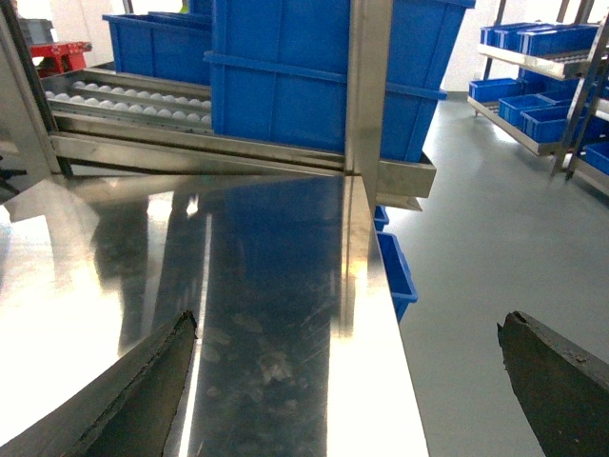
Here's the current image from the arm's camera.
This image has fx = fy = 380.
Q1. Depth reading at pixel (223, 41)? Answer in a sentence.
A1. I'd say 0.728 m.

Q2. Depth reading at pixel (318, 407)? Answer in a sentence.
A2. I'd say 0.312 m.

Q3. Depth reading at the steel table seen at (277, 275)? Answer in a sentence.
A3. I'd say 0.471 m.

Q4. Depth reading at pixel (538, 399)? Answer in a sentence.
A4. I'd say 0.084 m.

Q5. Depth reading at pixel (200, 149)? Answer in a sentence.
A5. I'd say 0.787 m.

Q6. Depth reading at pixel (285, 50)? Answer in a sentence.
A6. I'd say 0.730 m.

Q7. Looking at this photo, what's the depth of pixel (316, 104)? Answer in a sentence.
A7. Its depth is about 0.775 m.

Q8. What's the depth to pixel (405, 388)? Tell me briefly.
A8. 0.328 m or so.

